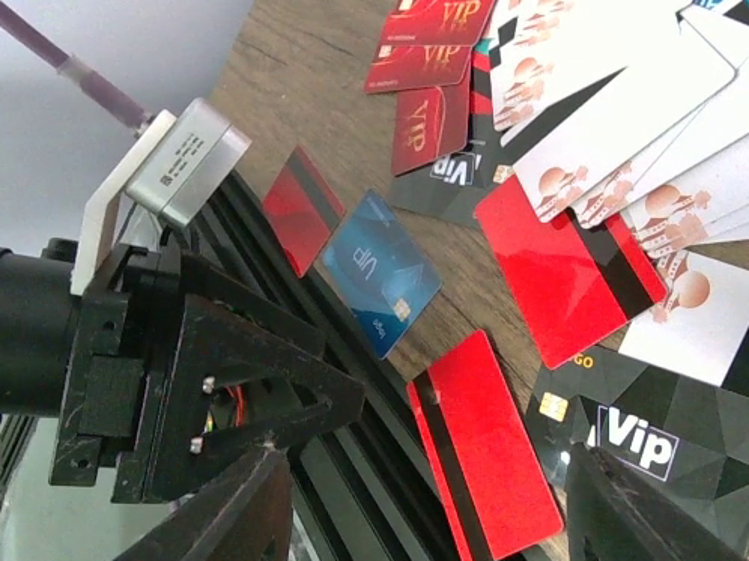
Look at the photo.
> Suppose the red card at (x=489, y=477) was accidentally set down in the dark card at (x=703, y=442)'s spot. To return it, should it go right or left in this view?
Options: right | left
left
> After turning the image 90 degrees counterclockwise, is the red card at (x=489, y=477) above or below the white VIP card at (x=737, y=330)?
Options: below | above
below
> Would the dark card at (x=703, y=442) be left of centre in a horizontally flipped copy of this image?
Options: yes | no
yes
